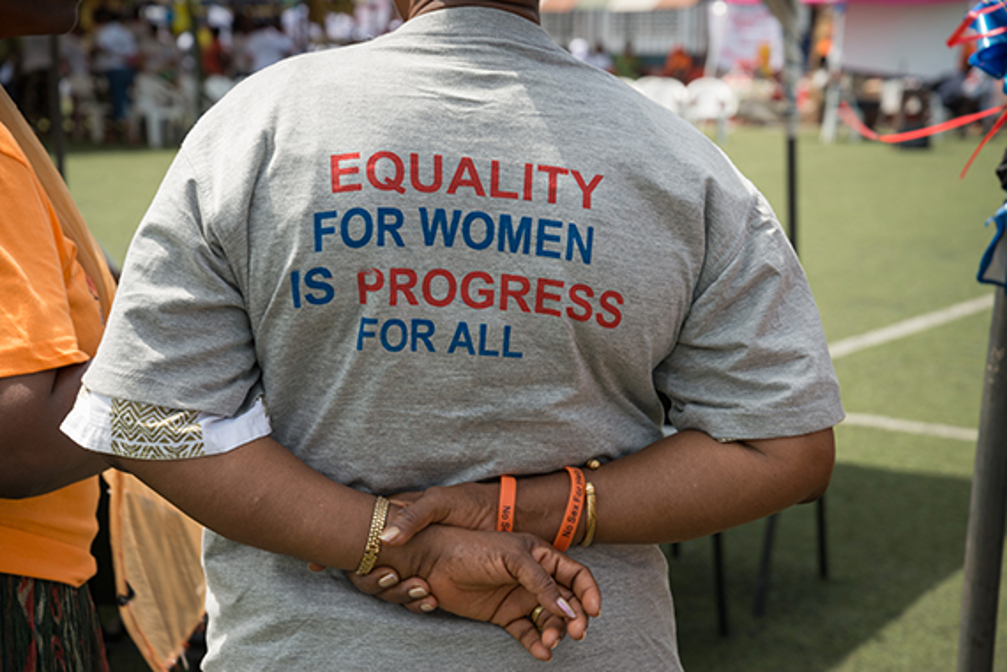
lens-to-orange wristband at [571, 510] distance: 1.17 m.
distance from camera to the spot at [39, 351]: 1.24 m.
distance camera to the gold beaded bracelet at [373, 538]: 1.13 m.
Distance (the gold beaded bracelet at [373, 538], the orange wristband at [571, 510]): 0.16 m.
depth reading for the spot at [129, 328]: 1.09 m.
sensor-to-spot at [249, 218] distance: 1.11 m.
direct distance the spot at [249, 218]–the spot at [129, 328]: 0.13 m.
distance camera to the spot at [469, 499]: 1.15 m.
